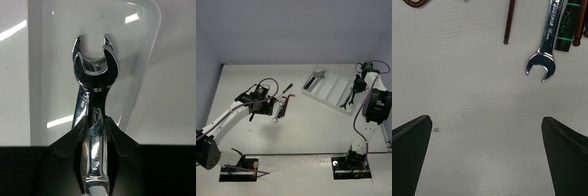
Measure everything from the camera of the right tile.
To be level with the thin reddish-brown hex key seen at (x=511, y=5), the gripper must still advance 13 cm.
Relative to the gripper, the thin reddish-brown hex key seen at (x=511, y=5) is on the right.
